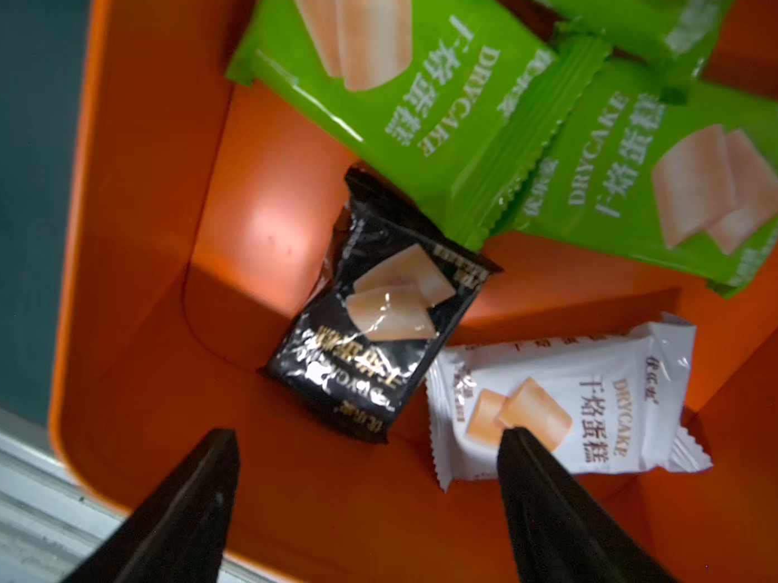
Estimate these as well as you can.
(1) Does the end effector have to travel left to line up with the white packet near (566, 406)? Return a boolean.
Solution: False
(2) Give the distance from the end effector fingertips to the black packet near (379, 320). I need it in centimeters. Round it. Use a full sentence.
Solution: From the end effector fingertips to the black packet near (379, 320) it is 4 cm.
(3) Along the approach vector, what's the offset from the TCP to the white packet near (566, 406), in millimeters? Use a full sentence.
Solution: Only counting the approach direction, the white packet near (566, 406) is forward of the fingertip plane by 23 mm.
